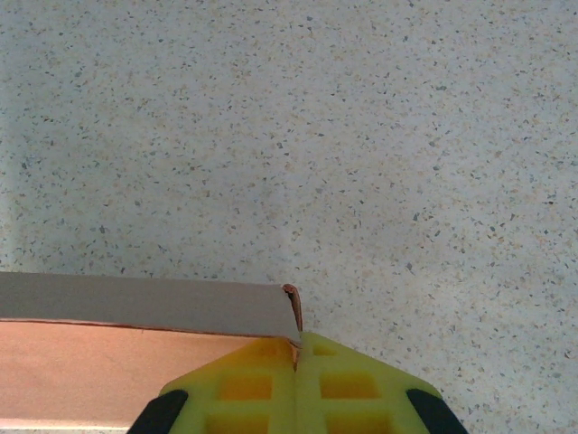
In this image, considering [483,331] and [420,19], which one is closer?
[483,331]

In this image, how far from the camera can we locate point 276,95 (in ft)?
0.80

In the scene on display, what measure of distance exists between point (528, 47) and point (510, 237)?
0.15 meters

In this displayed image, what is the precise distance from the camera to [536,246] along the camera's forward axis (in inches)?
8.50

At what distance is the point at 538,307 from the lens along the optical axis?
0.21m

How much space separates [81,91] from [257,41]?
0.424ft

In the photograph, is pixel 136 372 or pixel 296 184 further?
pixel 296 184

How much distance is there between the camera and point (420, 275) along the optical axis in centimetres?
21.1

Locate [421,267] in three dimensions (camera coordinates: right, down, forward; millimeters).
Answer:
(79, 28, 213)

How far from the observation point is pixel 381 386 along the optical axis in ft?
0.21

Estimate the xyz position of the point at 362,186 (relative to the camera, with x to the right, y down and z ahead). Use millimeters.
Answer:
(46, -22, 226)

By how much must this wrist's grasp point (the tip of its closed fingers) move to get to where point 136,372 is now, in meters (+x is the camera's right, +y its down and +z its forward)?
(-0.044, 0.007, 0.004)

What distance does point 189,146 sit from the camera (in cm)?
23.4

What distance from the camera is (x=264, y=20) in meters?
0.26

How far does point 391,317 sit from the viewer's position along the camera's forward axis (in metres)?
0.20

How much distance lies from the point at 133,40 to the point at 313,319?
0.768 feet

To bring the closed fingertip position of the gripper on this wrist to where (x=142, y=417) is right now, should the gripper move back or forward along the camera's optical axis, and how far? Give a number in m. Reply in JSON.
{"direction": "back", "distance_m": 0.037}

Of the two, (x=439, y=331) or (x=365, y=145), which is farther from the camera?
(x=365, y=145)

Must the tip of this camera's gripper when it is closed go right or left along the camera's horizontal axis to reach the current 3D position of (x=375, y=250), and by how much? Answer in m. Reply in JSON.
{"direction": "right", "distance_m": 0.050}

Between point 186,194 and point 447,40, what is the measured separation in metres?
0.22

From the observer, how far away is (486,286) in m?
0.21

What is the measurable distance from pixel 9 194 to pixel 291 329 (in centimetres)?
23.3

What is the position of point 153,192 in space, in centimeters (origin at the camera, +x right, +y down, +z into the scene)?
(-8.7, -1.8, 22.5)

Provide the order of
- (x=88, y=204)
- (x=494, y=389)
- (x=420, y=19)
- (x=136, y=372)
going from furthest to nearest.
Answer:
(x=420, y=19) → (x=88, y=204) → (x=494, y=389) → (x=136, y=372)

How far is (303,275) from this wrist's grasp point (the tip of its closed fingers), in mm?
119

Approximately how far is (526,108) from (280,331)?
0.25 meters

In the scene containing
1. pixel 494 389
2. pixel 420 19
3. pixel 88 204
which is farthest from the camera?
pixel 420 19
